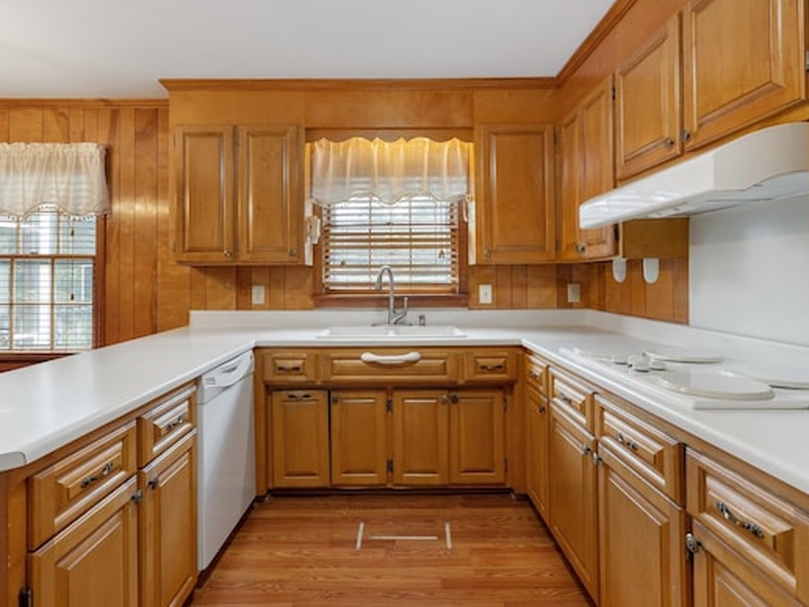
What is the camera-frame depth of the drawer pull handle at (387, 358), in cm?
263.5
